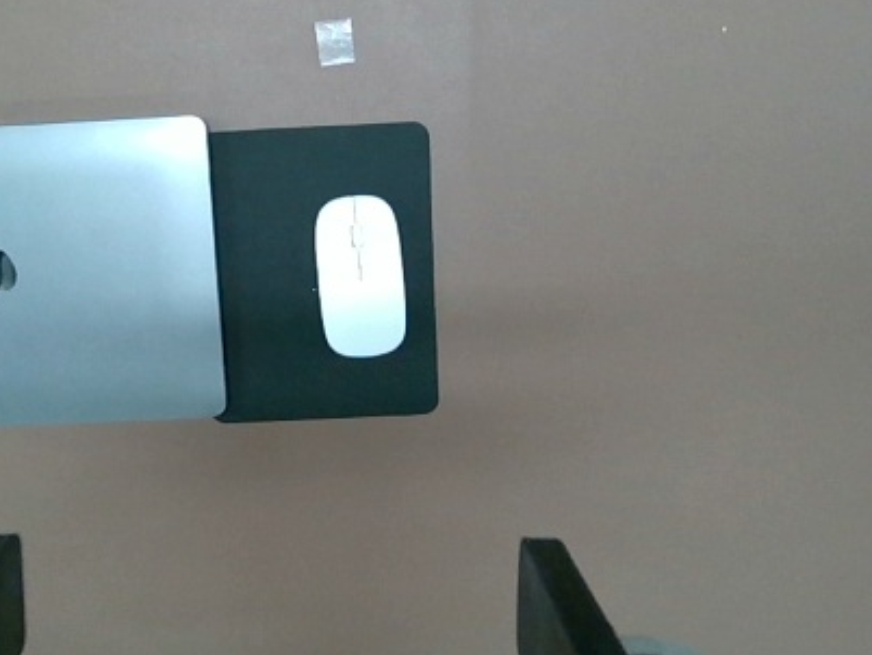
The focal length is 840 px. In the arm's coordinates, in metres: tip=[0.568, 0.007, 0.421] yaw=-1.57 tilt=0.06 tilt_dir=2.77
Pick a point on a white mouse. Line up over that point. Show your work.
White mouse: at (354, 228)
Going straight down, the gripper lands at: (324, 242)
Error right in the image ≈ 0.021 m
Error up in the image ≈ 0.009 m
Image right, in the arm's axes = (cos(yaw), sin(yaw)) = (cos(-1.57), sin(-1.57)) = (0.001, -1.000)
Image up, in the arm's axes = (-sin(yaw), cos(yaw)) = (1.000, 0.001)
Move = error right × image right + error up × image up = 0.021 × (0.001, -1.000) + 0.009 × (1.000, 0.001) = (0.009, -0.021) m
Target = tip + move = (0.568, 0.007) + (0.009, -0.021) = (0.577, -0.014) m
Distance to move = √(0.009² + (-0.021)²) = 0.023 m
Lined up to begin with (within 0.02 m)? 0.023 ≥ 0.02, so no
